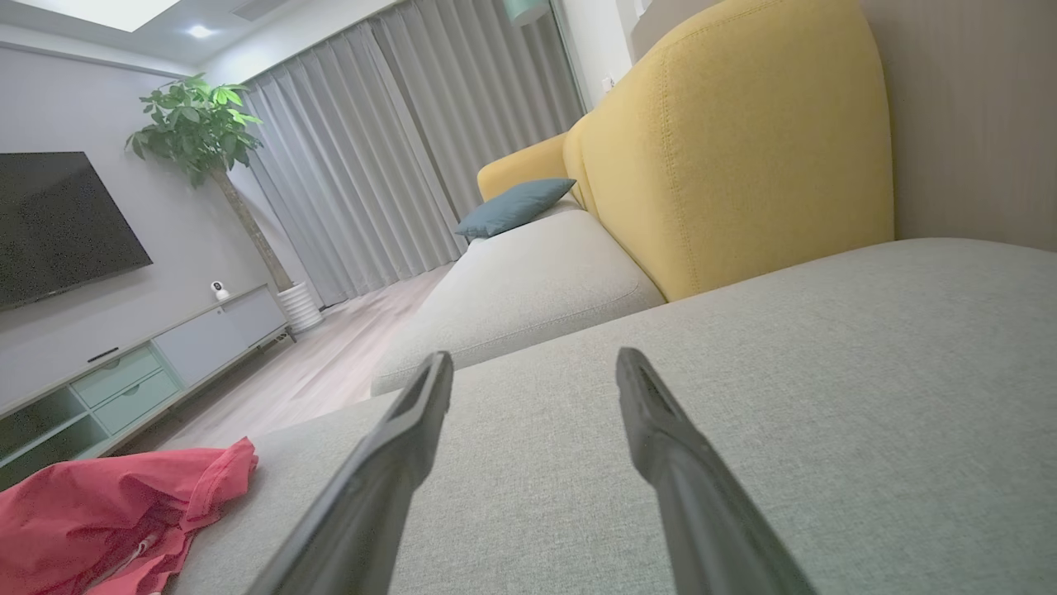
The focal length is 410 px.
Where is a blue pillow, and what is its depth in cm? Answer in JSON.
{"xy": [508, 211], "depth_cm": 172.3}
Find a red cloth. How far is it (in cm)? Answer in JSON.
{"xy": [93, 509], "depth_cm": 33.9}
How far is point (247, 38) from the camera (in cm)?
323.8
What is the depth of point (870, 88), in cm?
47.5
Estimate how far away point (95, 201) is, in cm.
222.2
